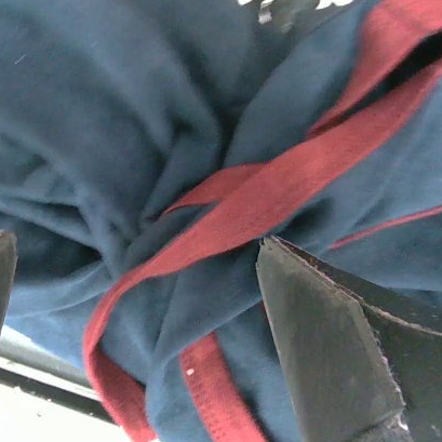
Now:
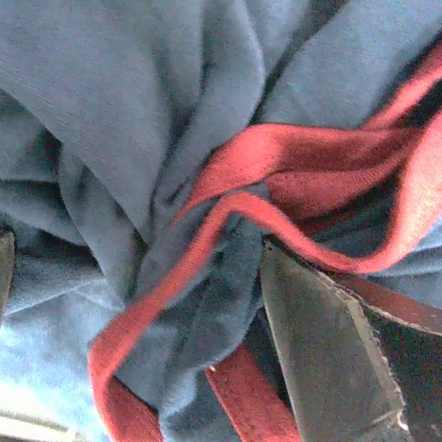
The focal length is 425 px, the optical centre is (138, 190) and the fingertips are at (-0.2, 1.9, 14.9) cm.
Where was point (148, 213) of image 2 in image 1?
[136, 227]
